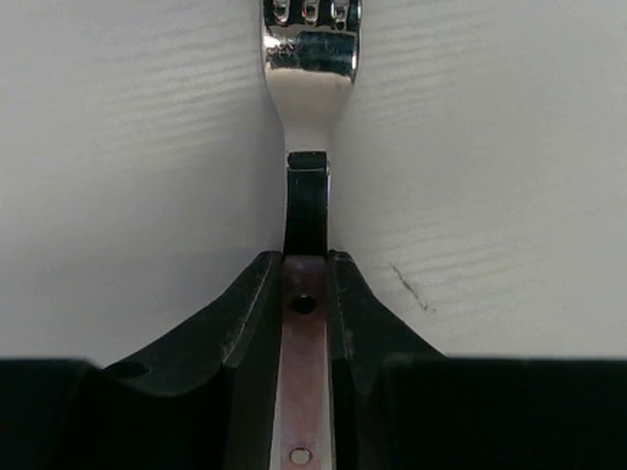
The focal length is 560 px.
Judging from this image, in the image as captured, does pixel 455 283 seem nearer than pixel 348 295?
No

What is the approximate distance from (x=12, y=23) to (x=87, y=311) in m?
0.076

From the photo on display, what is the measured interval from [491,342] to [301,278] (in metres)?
0.061

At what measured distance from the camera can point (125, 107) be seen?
0.139 m

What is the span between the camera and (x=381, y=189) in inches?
5.79

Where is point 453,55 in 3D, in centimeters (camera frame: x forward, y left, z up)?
(13.7, -3.5, 4.5)

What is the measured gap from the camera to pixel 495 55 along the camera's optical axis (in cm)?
13.7

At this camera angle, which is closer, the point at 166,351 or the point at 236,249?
the point at 166,351

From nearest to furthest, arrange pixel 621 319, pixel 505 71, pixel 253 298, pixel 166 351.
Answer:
pixel 166 351 < pixel 253 298 < pixel 505 71 < pixel 621 319

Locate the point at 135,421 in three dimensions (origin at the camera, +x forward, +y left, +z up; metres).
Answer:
(0.047, 0.014, -0.015)

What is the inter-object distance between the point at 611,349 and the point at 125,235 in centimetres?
14.1

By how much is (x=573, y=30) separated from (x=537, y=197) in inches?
1.71

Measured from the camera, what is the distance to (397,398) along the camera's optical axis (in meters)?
0.034

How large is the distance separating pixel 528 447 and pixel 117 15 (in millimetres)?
134

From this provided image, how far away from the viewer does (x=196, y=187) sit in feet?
0.478

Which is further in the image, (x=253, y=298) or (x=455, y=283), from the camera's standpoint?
(x=455, y=283)

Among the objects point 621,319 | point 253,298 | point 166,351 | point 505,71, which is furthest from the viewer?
point 621,319

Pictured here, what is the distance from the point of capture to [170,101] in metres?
0.139

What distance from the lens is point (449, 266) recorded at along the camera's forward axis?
0.154 meters

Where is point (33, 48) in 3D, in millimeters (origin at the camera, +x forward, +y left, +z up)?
(135, 68, 46)

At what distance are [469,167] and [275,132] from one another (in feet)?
0.169

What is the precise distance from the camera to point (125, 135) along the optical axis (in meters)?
0.141

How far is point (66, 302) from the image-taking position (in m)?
0.155
